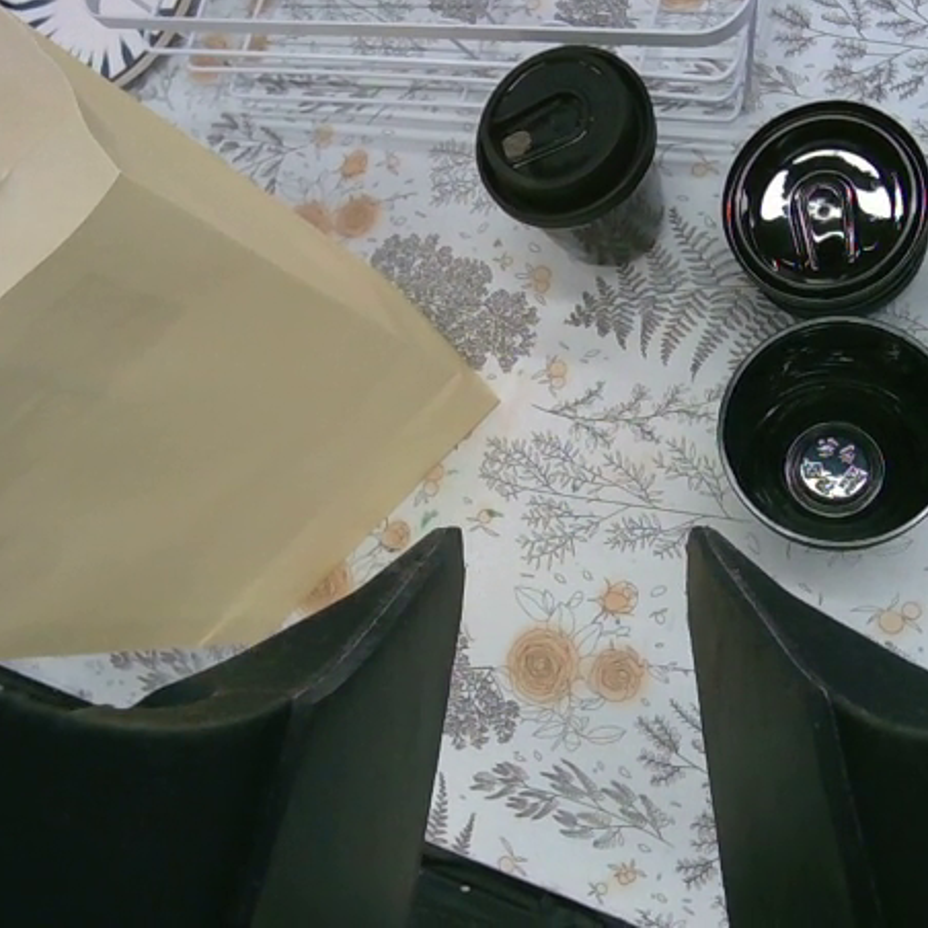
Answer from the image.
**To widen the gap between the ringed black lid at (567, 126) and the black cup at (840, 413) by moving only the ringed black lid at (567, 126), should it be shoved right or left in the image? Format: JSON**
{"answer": "left"}

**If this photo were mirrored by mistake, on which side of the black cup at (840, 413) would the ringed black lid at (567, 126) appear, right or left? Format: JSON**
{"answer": "right"}

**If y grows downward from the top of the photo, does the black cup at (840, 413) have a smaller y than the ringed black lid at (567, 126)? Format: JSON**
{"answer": "no"}

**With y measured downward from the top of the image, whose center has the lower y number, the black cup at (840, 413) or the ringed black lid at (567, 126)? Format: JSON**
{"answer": "the ringed black lid"}

